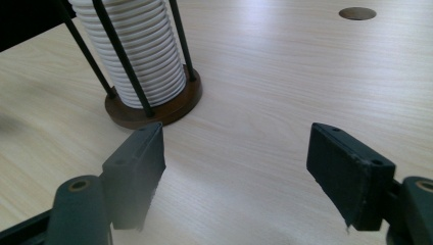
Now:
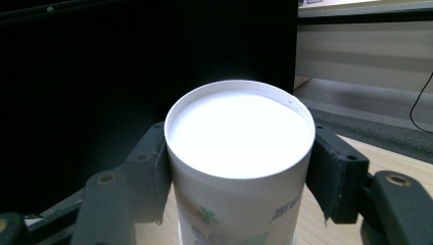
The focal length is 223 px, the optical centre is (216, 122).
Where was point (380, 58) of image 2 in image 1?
out of view
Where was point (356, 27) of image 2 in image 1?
out of view
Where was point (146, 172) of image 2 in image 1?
on the gripper
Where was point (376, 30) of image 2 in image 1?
out of view
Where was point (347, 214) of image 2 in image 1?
on the gripper
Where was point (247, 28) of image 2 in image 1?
out of view
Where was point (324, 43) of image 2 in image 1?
out of view
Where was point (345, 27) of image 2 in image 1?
out of view
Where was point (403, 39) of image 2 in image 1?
out of view
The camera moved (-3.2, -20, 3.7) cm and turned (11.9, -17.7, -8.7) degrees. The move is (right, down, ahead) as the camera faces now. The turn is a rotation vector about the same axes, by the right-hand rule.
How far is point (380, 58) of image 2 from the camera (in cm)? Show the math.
In image 1: out of view, so can't triangulate
Depth by eye ≈ 136.2 cm
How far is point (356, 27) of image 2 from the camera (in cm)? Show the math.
In image 1: out of view, so can't triangulate
Depth by eye ≈ 137.5 cm
